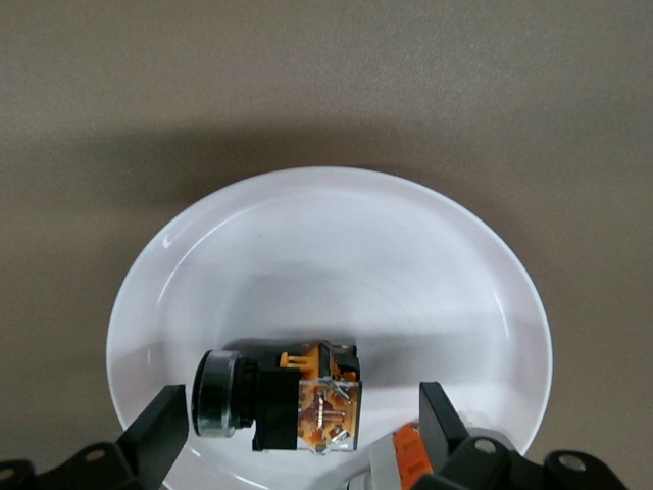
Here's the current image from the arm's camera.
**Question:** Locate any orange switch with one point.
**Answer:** 281,403

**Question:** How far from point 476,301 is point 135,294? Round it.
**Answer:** About 6 inches apart.

